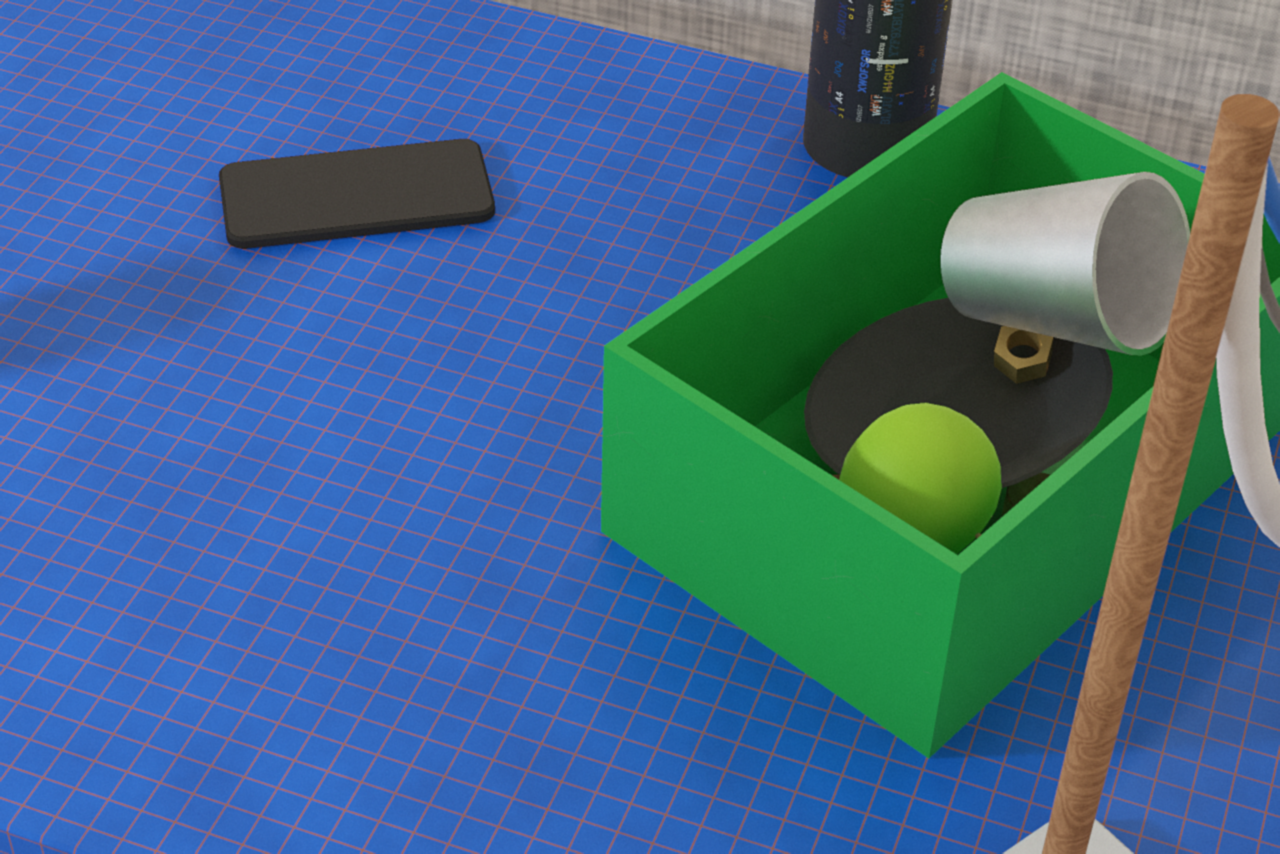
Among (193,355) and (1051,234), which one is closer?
(1051,234)

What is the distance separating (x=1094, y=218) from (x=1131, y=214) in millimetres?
67

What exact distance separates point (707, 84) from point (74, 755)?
591 mm

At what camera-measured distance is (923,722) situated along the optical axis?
1004 millimetres

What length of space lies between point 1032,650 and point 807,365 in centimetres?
20.5

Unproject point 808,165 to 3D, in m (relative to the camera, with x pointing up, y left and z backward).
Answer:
(0.151, -0.097, -1.329)

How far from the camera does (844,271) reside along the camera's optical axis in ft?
3.786

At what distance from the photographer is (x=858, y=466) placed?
39.48 inches

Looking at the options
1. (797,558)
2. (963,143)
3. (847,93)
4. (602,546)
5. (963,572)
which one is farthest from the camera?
(847,93)

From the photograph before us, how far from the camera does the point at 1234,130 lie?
2.137 ft

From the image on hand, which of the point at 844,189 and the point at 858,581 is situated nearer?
the point at 858,581

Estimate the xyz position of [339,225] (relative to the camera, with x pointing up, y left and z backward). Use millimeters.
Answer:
(111, 165, -1265)

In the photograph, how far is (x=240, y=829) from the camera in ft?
3.212

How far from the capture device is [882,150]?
1305 millimetres

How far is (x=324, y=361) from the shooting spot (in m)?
1.196

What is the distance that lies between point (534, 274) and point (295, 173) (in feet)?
0.515

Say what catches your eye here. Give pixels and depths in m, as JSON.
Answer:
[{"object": "phone", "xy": [355, 193], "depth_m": 1.286}, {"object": "nut", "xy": [1021, 365], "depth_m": 1.111}]

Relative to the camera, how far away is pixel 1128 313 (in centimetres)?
109.9
